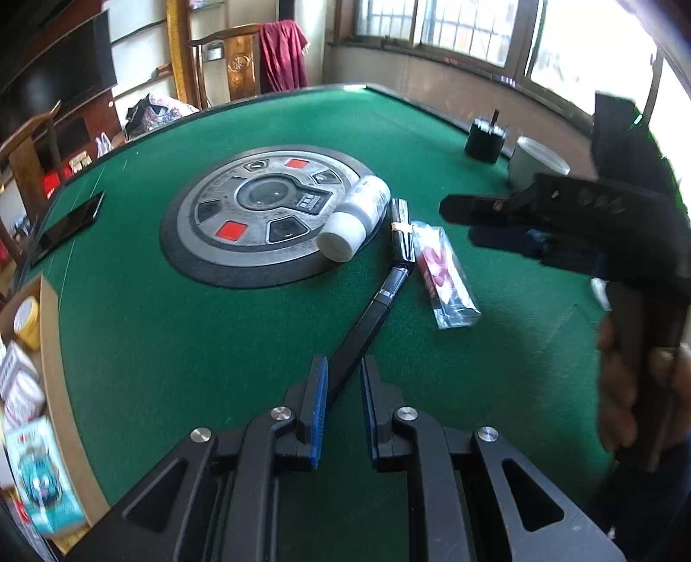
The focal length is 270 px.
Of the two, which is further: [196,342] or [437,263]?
[437,263]

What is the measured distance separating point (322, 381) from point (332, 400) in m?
0.044

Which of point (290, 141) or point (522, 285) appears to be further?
point (290, 141)

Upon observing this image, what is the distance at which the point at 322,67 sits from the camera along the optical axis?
1.420 meters

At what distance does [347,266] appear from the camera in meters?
0.195

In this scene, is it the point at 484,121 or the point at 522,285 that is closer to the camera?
the point at 522,285

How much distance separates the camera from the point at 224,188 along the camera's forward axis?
9.73 inches

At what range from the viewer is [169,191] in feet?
0.821

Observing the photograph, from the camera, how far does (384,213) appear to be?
22.8 centimetres

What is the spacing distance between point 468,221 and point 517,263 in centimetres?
12.5

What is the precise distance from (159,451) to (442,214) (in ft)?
0.728

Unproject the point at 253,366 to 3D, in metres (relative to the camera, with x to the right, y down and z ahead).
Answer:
(-0.054, 0.044, 0.148)

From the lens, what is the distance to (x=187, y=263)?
0.189 m

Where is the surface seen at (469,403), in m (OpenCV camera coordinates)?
(0.078, 0.068, 0.140)

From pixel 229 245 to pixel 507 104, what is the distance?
1.340m

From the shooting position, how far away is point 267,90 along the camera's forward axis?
0.895 metres

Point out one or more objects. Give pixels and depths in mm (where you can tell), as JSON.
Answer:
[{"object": "gold band", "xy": [402, 228]}, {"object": "white bottle", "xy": [359, 216], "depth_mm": 183}, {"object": "clear candle box", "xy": [445, 277]}, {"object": "dark phone", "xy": [69, 227]}, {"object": "long black pen", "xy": [367, 316], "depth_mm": 159}]

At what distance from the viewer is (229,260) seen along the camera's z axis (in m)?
0.192
